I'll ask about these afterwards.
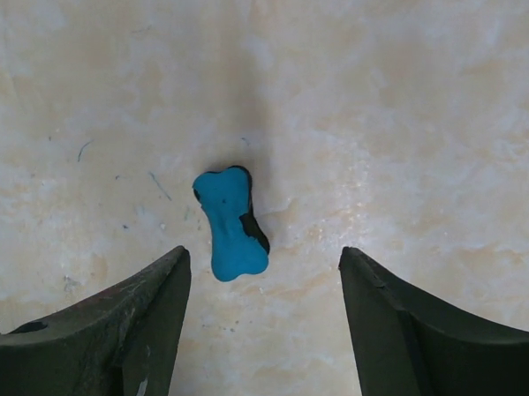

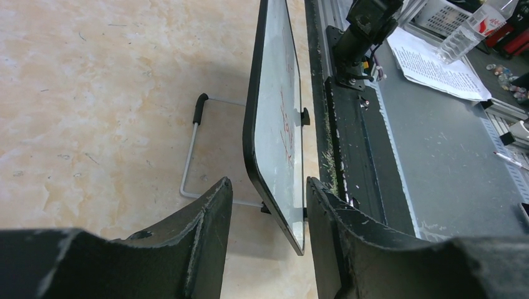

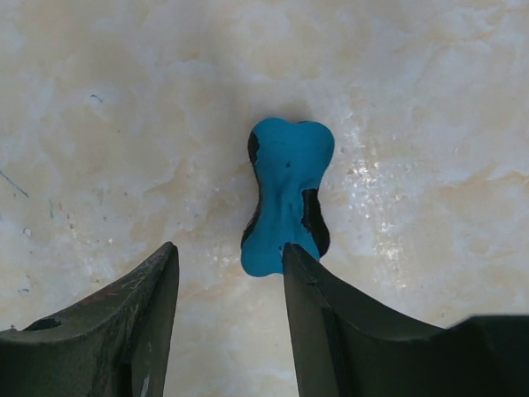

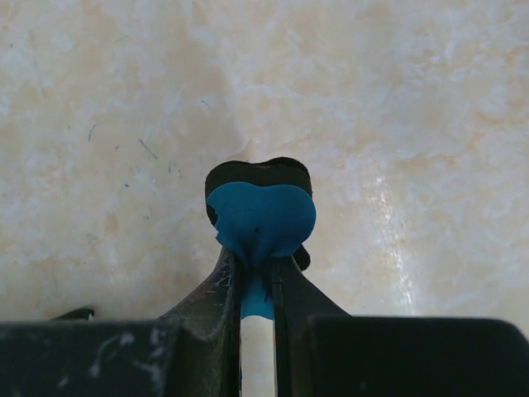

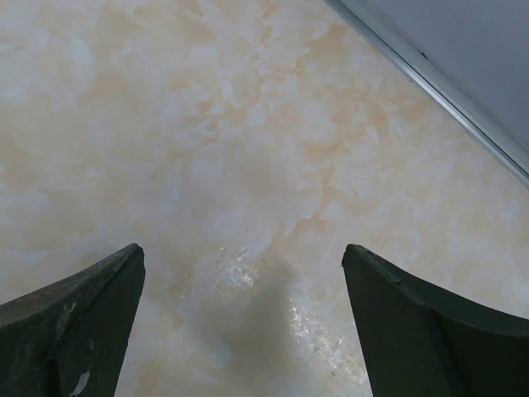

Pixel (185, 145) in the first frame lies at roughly 256 millimeters from the camera.
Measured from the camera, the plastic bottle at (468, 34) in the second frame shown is 742 millimeters away.
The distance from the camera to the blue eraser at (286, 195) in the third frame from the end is 177 millimeters.
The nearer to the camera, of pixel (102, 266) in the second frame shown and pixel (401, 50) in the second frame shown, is pixel (102, 266) in the second frame shown.
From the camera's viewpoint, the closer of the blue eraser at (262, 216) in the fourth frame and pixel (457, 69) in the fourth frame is the blue eraser at (262, 216) in the fourth frame.
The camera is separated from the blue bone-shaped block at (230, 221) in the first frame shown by 245 millimeters.
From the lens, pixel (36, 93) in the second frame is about 299 millimeters away.
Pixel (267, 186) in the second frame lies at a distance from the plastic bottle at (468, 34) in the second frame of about 879 millimeters.
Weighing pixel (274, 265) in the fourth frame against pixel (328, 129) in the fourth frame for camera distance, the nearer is pixel (274, 265) in the fourth frame.
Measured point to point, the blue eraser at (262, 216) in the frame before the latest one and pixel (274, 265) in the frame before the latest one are 16 millimeters apart.
